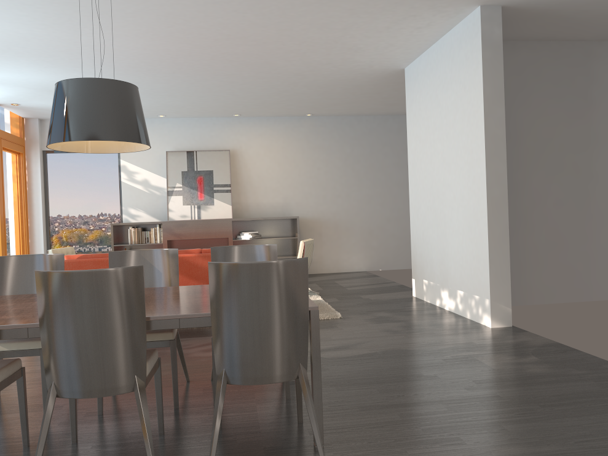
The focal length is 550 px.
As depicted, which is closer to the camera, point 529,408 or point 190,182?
point 529,408

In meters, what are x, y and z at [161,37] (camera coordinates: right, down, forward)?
(-1.53, -2.06, 5.84)

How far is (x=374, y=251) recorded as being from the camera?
11.1m

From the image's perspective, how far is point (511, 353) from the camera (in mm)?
4387

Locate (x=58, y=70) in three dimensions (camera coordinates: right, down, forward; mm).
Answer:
(-3153, -2019, 6963)

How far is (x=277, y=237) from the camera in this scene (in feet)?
34.3

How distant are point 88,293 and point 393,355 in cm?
279

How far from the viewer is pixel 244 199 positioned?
10.7 meters

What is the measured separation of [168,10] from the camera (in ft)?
16.7

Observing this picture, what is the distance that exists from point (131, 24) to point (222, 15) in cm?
95

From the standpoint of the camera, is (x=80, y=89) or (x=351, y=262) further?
(x=351, y=262)

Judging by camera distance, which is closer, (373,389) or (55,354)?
(55,354)

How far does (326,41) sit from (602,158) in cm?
363

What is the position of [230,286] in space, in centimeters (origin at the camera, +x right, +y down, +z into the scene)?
(-33, 27, 248)

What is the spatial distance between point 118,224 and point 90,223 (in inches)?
39.3

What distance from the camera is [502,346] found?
4.61 meters

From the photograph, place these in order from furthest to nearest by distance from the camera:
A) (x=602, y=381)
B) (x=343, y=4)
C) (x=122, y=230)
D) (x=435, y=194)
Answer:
1. (x=122, y=230)
2. (x=435, y=194)
3. (x=343, y=4)
4. (x=602, y=381)

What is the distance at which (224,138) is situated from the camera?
10.6 meters

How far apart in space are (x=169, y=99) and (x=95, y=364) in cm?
708

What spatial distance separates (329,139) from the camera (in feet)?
35.8

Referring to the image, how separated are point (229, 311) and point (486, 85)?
12.9 feet

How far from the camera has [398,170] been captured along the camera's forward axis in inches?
438

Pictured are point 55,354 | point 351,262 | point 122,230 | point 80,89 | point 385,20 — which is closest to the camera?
point 55,354
